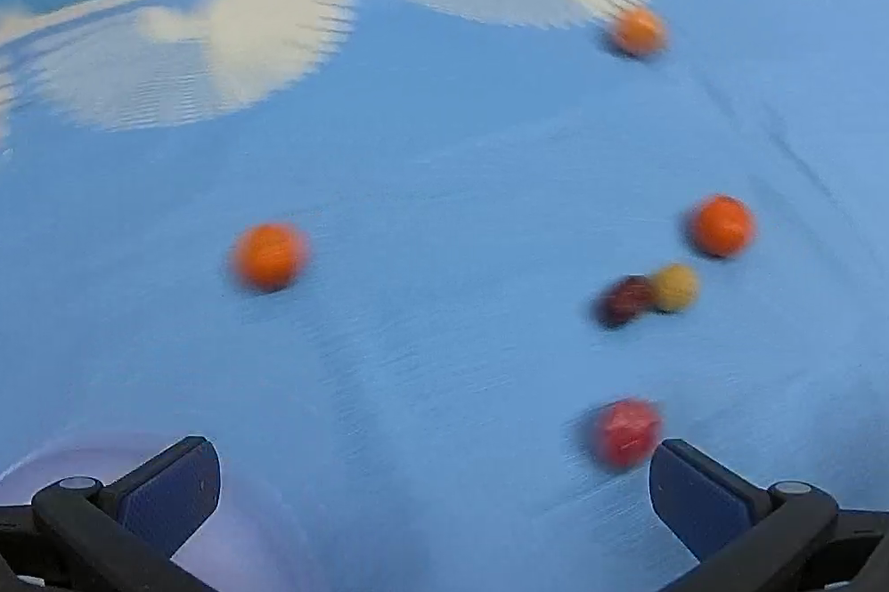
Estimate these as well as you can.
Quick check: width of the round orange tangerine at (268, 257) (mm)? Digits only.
39
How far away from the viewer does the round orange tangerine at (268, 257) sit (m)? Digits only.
0.36
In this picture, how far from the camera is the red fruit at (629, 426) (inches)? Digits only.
12
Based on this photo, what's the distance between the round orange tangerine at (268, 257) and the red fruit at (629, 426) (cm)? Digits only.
21
